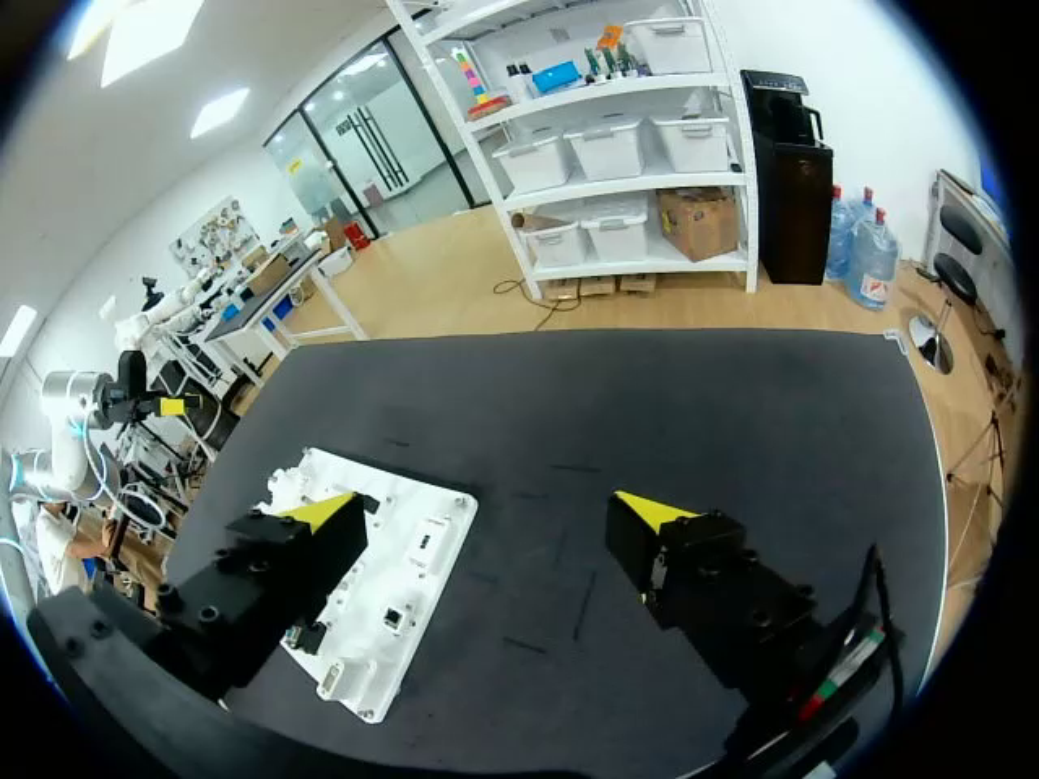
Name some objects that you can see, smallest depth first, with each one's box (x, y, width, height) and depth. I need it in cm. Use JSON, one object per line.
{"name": "white plastic panel", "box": [260, 450, 217, 274], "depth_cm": 24.6}
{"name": "white storage bin", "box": [651, 110, 78, 62], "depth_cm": 84.0}
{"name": "white storage bin", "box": [565, 114, 80, 66], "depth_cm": 100.5}
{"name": "white metal shelf", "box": [503, 159, 244, 52], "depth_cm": 102.8}
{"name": "cardboard box", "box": [657, 187, 82, 74], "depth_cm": 109.3}
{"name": "white storage bin", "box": [492, 128, 79, 65], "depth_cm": 119.1}
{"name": "white storage bin", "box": [580, 196, 68, 67], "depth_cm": 130.5}
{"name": "white metal shelf", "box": [532, 235, 216, 46], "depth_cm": 134.0}
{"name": "cardboard box", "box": [620, 273, 37, 19], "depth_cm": 145.7}
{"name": "white storage bin", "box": [524, 219, 65, 49], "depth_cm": 148.8}
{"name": "cardboard box", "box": [580, 276, 37, 21], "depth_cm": 155.5}
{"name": "cardboard box", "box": [248, 255, 43, 42], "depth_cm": 162.1}
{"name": "cardboard box", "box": [541, 279, 39, 21], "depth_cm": 167.1}
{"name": "cardboard box", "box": [242, 247, 26, 24], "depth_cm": 284.1}
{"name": "red object", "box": [344, 221, 26, 29], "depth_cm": 349.1}

